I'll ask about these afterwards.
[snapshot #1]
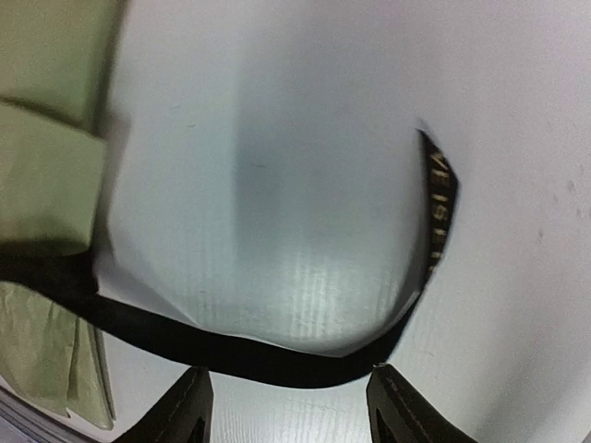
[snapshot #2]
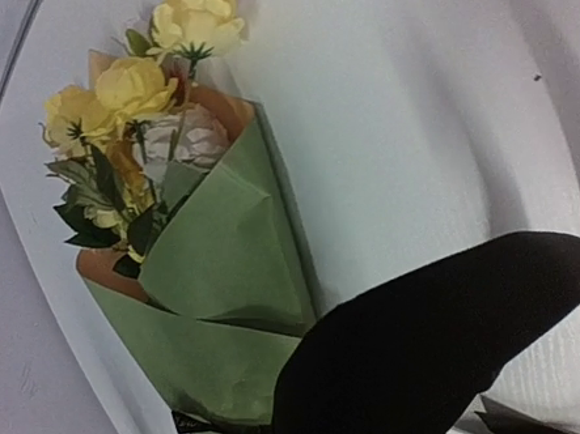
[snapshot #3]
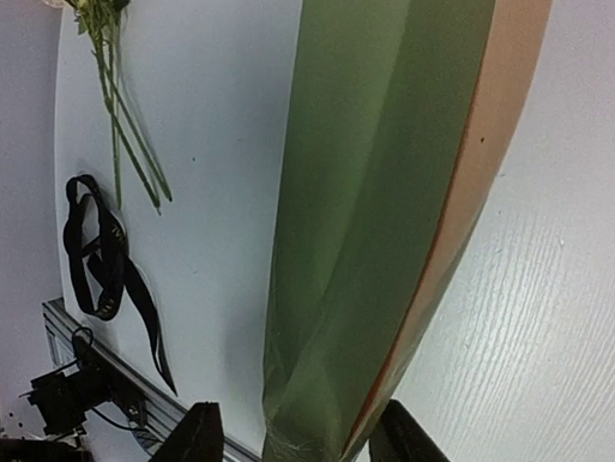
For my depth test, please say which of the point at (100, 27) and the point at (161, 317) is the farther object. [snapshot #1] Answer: the point at (161, 317)
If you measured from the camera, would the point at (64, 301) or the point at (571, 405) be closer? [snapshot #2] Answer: the point at (571, 405)
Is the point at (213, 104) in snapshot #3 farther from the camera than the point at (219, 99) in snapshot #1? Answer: yep
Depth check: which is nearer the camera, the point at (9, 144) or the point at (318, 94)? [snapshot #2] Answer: the point at (318, 94)
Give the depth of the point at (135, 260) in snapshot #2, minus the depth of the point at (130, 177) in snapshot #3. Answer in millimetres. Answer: -99 mm
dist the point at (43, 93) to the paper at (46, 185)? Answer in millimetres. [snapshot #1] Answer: around 50 mm
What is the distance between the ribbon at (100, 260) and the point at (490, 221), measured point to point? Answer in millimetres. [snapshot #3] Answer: around 491 mm
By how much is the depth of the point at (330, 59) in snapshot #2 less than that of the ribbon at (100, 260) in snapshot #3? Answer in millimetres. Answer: 294 mm
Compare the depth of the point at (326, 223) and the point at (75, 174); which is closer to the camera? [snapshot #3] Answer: the point at (326, 223)
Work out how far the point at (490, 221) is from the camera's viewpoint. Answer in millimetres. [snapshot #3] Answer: around 256 mm
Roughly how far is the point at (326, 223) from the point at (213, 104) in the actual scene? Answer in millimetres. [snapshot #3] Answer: around 155 mm
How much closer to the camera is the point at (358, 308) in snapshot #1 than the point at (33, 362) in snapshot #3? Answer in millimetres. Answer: 482 mm
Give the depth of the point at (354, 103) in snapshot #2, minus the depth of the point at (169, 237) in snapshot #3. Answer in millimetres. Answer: -206 mm
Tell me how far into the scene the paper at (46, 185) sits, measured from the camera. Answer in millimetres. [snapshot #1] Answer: around 140 mm
